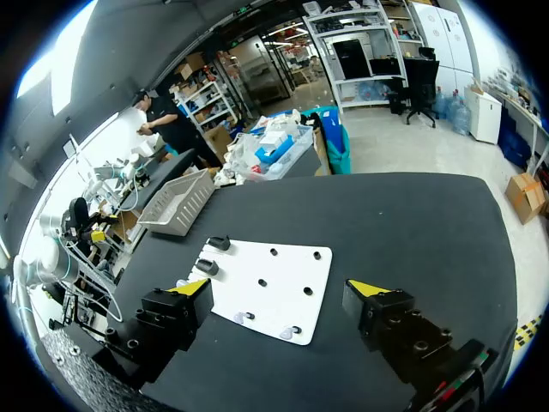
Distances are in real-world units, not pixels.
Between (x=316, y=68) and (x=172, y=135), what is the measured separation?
4364 mm

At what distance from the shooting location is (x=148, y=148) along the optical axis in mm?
3460

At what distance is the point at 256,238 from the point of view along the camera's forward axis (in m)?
0.38

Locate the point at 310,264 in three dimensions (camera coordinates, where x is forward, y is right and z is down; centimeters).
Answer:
(28.0, 5.1, 7.9)

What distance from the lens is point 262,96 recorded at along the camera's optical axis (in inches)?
175.64

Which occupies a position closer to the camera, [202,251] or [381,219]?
[381,219]

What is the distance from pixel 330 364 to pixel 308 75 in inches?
221.52

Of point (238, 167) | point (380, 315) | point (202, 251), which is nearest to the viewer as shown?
point (380, 315)

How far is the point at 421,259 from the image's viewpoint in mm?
207

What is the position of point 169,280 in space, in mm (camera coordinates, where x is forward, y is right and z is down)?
(403, -294, 175)

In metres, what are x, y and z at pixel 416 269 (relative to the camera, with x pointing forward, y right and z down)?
(0.202, 0.205, 0.081)

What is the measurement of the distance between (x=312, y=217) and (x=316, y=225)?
21 millimetres

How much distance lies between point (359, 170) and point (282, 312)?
1572mm

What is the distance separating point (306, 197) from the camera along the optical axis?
1.306 feet

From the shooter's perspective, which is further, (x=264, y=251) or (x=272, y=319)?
(x=264, y=251)

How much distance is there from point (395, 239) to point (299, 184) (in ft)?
0.85

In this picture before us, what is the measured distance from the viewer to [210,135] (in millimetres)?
2546

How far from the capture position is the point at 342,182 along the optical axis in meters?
0.39

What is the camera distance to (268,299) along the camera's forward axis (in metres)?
0.27

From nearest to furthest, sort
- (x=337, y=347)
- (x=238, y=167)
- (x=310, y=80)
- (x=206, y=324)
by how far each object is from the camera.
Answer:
(x=337, y=347), (x=206, y=324), (x=238, y=167), (x=310, y=80)

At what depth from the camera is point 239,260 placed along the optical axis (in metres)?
0.34

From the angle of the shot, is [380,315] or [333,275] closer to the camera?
[380,315]

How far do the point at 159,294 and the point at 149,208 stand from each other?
794mm
